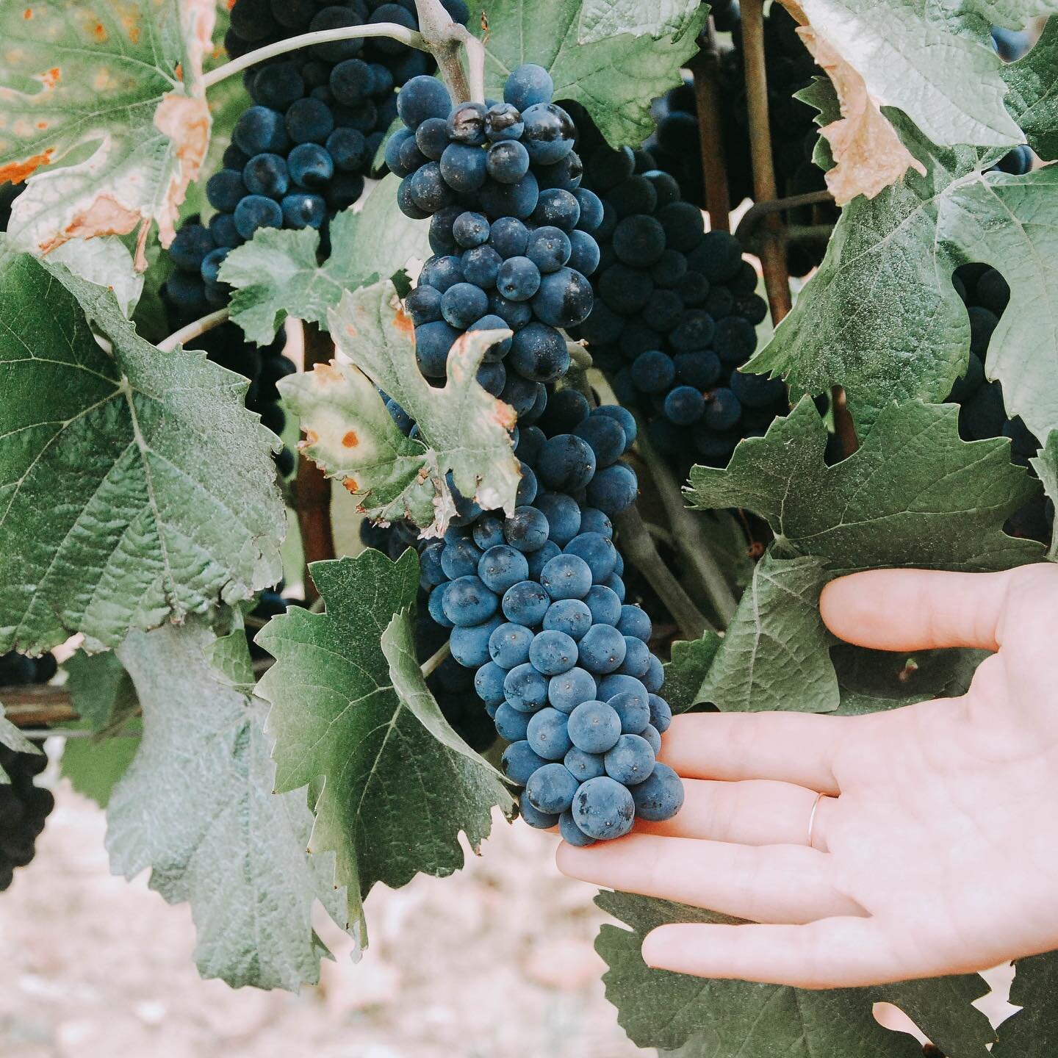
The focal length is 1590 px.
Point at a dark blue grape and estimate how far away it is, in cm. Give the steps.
Pixel: (603, 808)
Edge pixels: (581, 784), (627, 833)
Apparent span = √((627 - 581)² + (833 - 784)²) = 67 px
Physical span ≈ 1.6 cm
Depth = focal length × physical span / apparent span = 1590 × 1.6 / 67 = 38.0 cm
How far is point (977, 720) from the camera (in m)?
0.418
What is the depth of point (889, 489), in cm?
41.6
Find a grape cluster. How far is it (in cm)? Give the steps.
Pixel: (560, 630)
Edge pixels: (553, 396), (588, 843)
Apparent span = √((588 - 553)² + (843 - 396)²) = 448 px
Physical span ≈ 11.1 cm
Depth = focal length × physical span / apparent span = 1590 × 11.1 / 448 = 39.4 cm
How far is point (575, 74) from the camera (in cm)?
42.5
